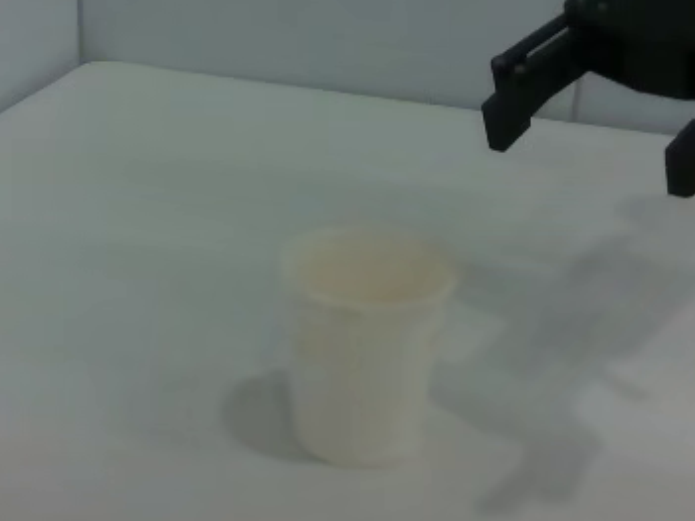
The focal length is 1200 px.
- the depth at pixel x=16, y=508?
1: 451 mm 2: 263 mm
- 1
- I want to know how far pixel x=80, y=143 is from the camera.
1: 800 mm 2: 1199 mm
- 1
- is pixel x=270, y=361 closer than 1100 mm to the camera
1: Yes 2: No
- 1
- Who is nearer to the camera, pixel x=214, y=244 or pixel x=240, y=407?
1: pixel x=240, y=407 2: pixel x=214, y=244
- 1
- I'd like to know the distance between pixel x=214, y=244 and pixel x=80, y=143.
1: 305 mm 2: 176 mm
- 2
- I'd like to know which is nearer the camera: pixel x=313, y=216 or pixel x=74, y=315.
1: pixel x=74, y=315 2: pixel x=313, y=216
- 1
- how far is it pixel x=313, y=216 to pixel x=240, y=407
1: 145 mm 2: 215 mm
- 2
